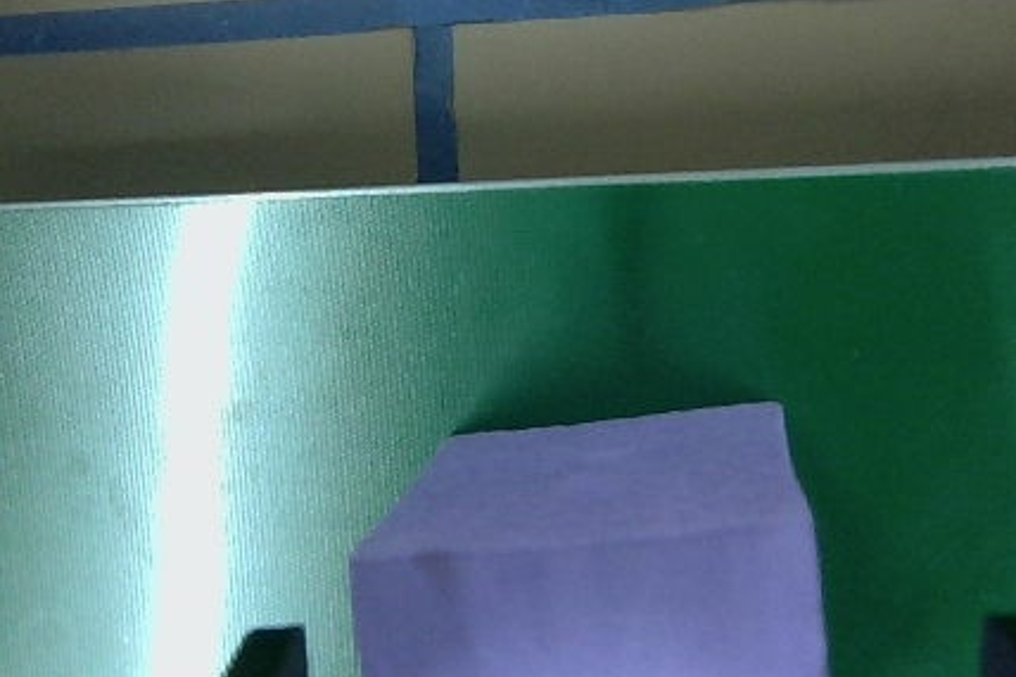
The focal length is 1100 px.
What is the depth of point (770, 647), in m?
0.139
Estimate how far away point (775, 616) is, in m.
0.139
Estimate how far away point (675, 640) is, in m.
0.141
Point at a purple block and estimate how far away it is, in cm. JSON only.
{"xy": [589, 625], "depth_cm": 14.2}
